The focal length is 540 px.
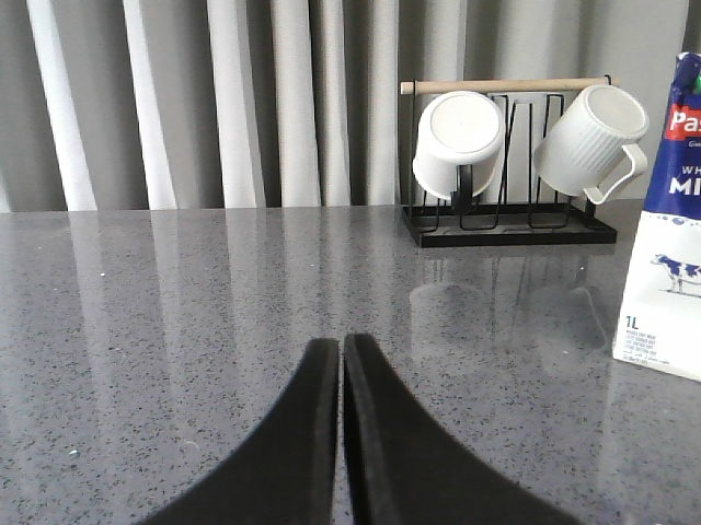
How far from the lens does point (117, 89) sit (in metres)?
0.75

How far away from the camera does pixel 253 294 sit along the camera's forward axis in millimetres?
493

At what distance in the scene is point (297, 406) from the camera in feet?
0.28

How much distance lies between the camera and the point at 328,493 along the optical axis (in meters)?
0.07

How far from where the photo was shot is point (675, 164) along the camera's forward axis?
1.081ft

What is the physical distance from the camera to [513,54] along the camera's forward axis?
0.74 metres

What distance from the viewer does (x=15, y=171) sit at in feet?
2.54

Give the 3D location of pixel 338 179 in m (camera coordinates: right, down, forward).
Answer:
(-0.018, -0.086, 0.782)

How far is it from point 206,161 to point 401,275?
39.1 cm

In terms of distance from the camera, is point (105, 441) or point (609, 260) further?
point (609, 260)

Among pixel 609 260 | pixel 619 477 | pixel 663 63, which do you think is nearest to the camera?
pixel 619 477

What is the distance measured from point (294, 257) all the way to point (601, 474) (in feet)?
1.23

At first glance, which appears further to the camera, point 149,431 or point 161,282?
point 161,282

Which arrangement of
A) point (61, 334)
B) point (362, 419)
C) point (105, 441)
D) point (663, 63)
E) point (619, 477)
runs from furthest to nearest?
1. point (663, 63)
2. point (61, 334)
3. point (105, 441)
4. point (619, 477)
5. point (362, 419)

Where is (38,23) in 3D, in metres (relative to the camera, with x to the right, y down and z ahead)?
(-0.403, -0.278, 0.699)

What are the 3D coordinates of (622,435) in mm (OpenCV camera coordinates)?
(153, 111, 305)

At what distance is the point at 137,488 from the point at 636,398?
0.29m

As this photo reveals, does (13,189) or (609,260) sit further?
(13,189)

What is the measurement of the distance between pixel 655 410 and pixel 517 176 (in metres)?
0.45

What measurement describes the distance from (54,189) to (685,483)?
0.84 metres

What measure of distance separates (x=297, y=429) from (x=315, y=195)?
0.72 m

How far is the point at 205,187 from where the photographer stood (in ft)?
2.61

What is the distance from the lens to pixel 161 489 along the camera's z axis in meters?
0.27
